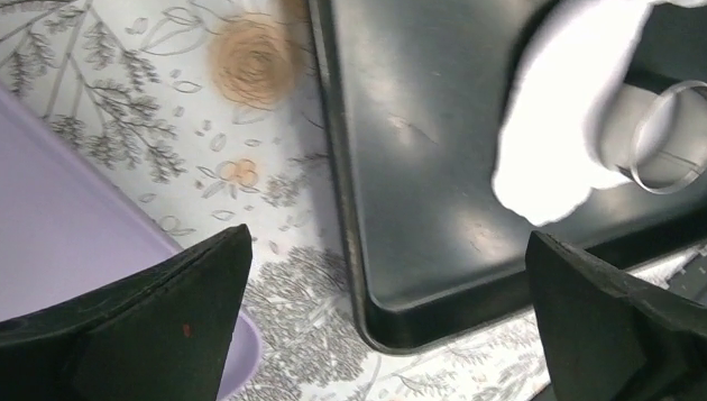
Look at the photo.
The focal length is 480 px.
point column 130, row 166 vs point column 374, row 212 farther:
point column 374, row 212
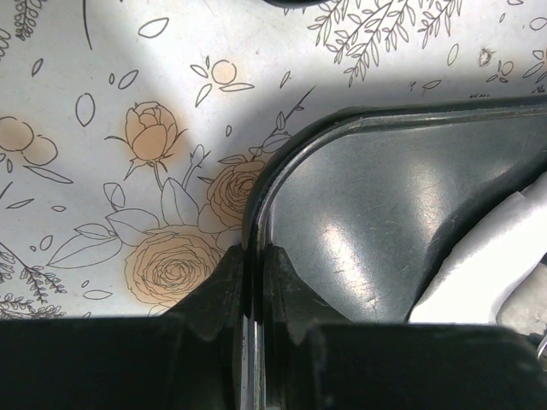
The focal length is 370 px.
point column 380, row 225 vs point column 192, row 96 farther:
point column 380, row 225
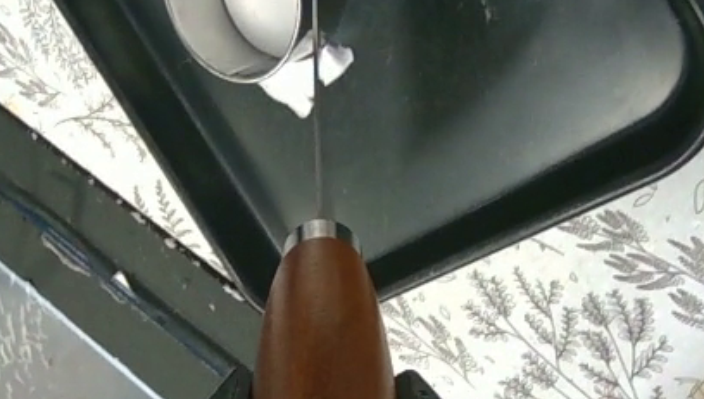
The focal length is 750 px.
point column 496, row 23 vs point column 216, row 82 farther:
point column 216, row 82
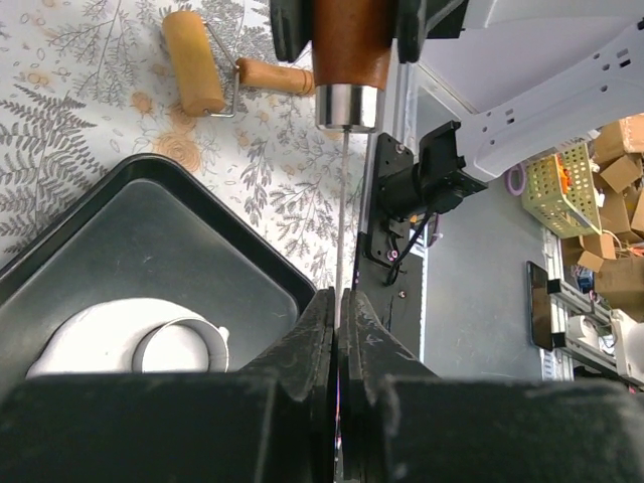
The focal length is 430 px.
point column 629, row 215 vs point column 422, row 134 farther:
point column 629, row 215
